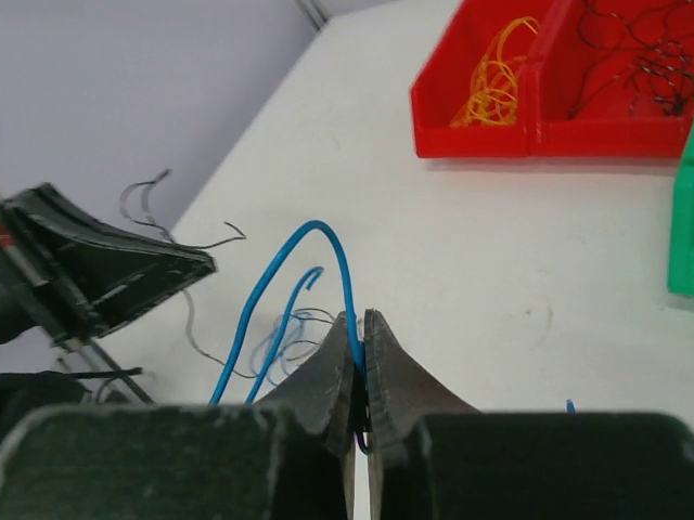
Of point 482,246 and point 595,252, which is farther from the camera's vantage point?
point 482,246

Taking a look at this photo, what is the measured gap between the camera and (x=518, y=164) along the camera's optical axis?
1.405 ft

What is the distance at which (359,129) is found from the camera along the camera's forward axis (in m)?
0.61

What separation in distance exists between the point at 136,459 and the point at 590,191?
409 millimetres

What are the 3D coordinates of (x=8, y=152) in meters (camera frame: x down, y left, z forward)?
(-0.149, 0.467, 0.652)

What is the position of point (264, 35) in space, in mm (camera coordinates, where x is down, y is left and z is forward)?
(-417, 154, 864)

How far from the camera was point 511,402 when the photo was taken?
0.32 m

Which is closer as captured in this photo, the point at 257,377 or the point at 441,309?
the point at 441,309

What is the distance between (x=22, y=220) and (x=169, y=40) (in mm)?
600

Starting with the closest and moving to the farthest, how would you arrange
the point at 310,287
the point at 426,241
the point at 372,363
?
the point at 372,363, the point at 426,241, the point at 310,287

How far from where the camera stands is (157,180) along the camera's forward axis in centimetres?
79.2

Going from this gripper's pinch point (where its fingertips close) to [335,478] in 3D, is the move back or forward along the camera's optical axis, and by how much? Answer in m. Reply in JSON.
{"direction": "back", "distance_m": 0.100}

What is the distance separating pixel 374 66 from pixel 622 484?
0.71 meters

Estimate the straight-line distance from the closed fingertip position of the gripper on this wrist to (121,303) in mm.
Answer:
218

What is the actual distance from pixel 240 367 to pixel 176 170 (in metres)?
0.46

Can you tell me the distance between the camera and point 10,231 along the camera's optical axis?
26.7cm

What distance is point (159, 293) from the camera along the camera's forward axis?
31.2 cm

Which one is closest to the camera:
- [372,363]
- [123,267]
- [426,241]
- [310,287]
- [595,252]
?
[372,363]

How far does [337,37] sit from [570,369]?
2.275ft

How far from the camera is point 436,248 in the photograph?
428 millimetres

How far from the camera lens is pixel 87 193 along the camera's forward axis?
0.73 meters

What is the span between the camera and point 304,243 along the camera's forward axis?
0.54m

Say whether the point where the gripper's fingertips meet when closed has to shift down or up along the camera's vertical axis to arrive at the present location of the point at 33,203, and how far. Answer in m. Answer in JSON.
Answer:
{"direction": "up", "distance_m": 0.051}

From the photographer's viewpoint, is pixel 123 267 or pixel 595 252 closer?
pixel 123 267

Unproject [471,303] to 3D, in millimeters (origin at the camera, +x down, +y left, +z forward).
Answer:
(35, -101, 377)

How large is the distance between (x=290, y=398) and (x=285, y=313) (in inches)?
16.44

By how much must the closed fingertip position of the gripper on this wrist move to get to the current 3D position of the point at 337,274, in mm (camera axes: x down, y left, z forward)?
(-3, 13, 330)
